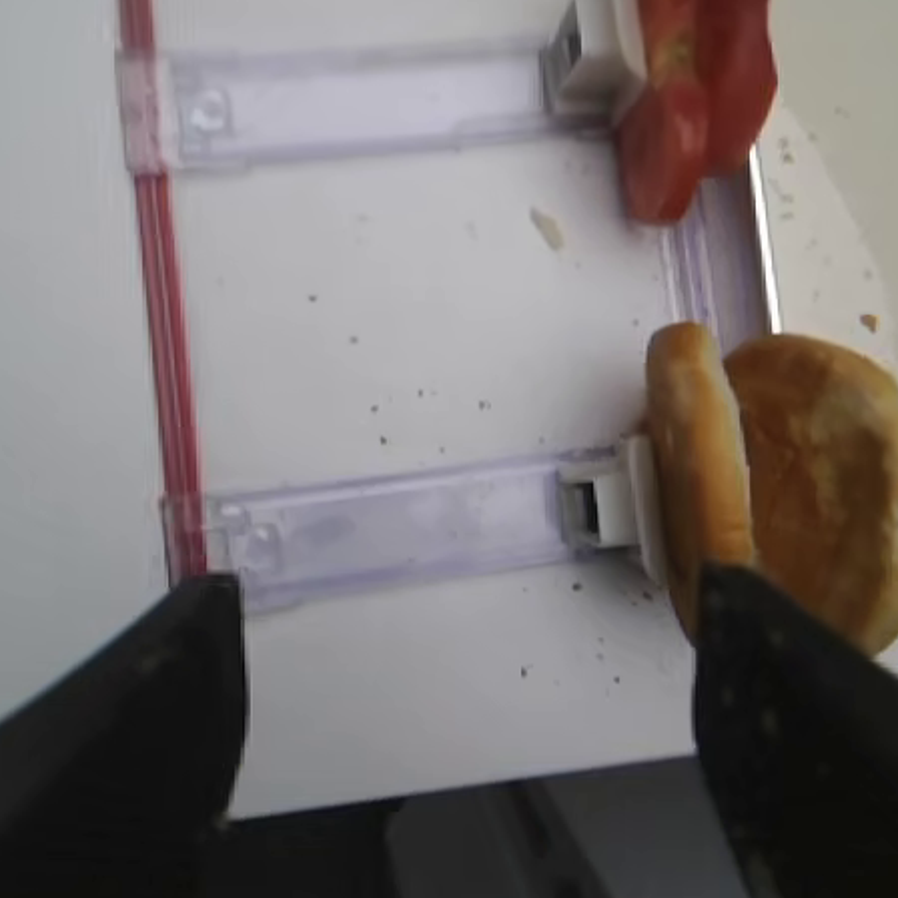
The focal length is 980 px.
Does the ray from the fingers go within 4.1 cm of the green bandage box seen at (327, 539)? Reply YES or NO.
not in frame
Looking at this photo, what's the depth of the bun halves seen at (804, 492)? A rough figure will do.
25 cm
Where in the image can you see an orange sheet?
can't see any orange sheet
